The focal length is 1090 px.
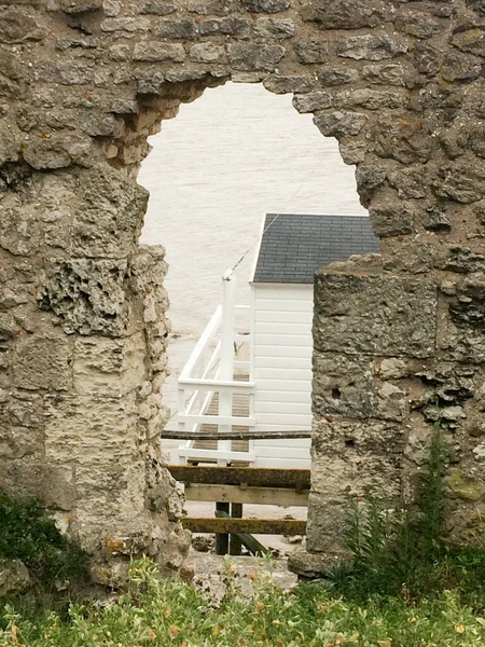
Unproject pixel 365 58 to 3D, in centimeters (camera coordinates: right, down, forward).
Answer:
(62, -134, 551)

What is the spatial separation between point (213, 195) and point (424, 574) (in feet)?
64.2

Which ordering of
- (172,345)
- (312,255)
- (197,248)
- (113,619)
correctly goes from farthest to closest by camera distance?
1. (197,248)
2. (172,345)
3. (312,255)
4. (113,619)

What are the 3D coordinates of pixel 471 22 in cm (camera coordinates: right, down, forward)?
(114, -150, 541)

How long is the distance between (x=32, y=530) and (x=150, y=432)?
904mm

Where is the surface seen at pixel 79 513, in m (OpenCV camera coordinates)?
(-0.91, 1.06, 6.04)

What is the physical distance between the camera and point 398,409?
5.71m

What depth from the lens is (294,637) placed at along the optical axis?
4508 millimetres

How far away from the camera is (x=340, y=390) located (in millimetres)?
5734

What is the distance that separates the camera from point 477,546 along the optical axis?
5668mm

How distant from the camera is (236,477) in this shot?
9.70m

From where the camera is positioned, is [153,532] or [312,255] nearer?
[153,532]

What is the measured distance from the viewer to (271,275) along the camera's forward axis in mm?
13430

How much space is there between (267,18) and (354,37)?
448 mm

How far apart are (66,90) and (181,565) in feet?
9.58

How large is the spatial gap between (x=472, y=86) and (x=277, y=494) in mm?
5173

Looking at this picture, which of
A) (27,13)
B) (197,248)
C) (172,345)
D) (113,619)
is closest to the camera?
(113,619)

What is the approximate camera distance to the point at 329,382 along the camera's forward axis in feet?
18.8

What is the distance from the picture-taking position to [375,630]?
14.8 feet

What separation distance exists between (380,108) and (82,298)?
1.86 m

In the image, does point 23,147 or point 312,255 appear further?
point 312,255

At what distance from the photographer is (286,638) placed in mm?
4430

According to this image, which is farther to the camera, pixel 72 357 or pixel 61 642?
pixel 72 357
